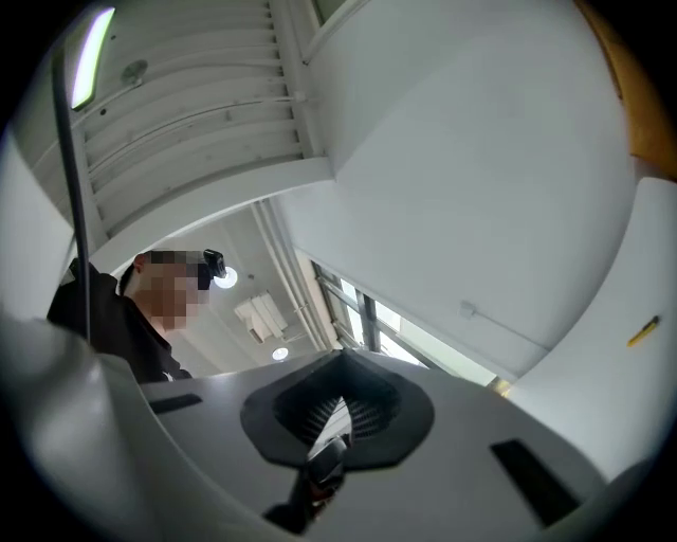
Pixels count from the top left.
Relative to the camera, the spot at pixel (203, 183) sits at a depth of 828 mm.
Looking at the spot at pixel (208, 154) and the spot at pixel (205, 239), what sits nearer the lens is the spot at pixel (208, 154).
The spot at pixel (230, 223) appears at a camera distance of 1961 mm.
